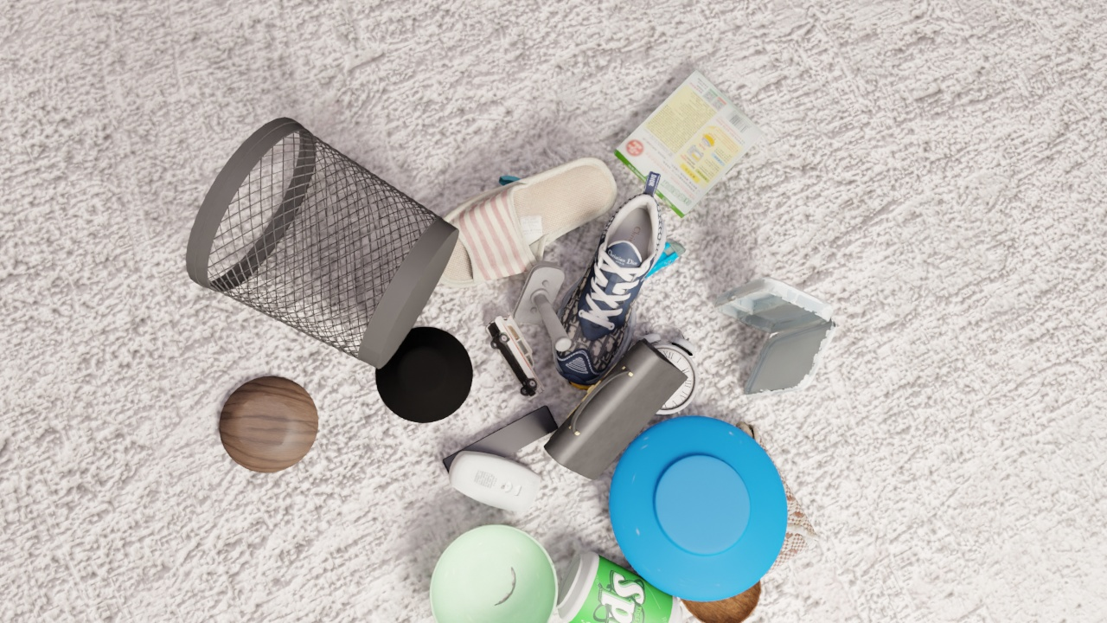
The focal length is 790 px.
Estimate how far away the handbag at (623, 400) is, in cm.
91.8
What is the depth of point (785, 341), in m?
0.920
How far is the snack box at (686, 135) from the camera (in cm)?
109.6
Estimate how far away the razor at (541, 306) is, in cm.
97.8
